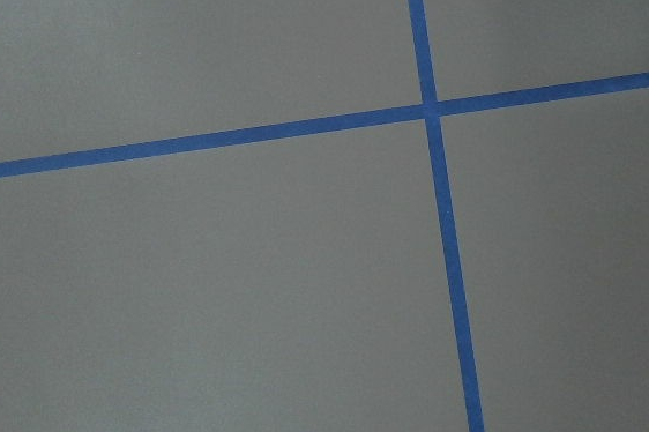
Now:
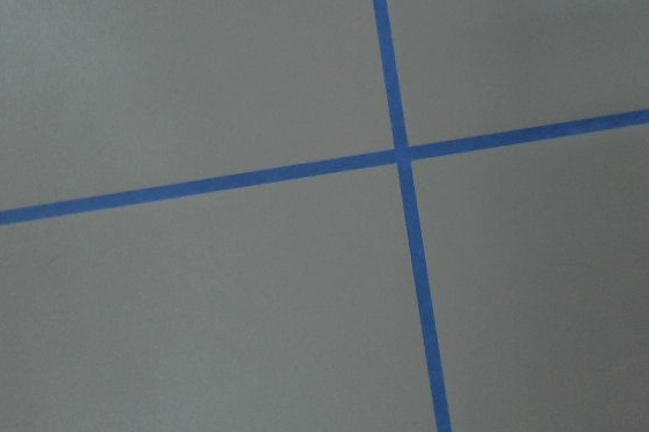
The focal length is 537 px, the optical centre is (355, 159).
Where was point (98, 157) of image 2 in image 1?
[109, 108]
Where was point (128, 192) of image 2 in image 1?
[140, 145]
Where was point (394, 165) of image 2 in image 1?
[422, 121]
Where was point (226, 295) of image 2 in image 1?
[244, 254]
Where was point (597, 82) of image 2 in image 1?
[634, 38]
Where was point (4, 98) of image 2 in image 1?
[8, 45]
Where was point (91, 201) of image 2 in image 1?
[101, 155]
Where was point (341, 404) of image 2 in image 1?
[363, 370]
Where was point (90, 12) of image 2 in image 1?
out of view
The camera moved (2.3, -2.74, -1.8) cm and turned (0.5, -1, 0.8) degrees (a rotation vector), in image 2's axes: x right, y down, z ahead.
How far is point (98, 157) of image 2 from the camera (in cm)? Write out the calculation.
Match in image 1: (109, 108)
Lens distortion: small
Corrected for the turn = (109, 108) rotated by (-0.5, 1, -0.8) degrees = (120, 116)
Disparity in y = 116 - 157 = -41 px
Pixels from centre = 116 - 159 = -43 px
Depth = (focal length * move down - pixels from centre * move ahead) / disparity = (537 * (-2.74) - (-43) * (-1.8)) / (-41) = (-1471.38 - 77.4) / (-41) = -1548.78 / (-41) = 37.8 cm
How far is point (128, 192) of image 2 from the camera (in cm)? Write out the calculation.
Match in image 1: (140, 145)
Lens distortion: small
Corrected for the turn = (140, 145) rotated by (-0.5, 1, -0.8) degrees = (151, 153)
Disparity in y = 153 - 192 = -39 px
Pixels from centre = 153 - 159 = -6 px
Depth = (focal length * move down - pixels from centre * move ahead) / disparity = (537 * (-2.74) - (-6) * (-1.8)) / (-39) = (-1471.38 - 10.8) / (-39) = -1482.18 / (-39) = 38.0 cm
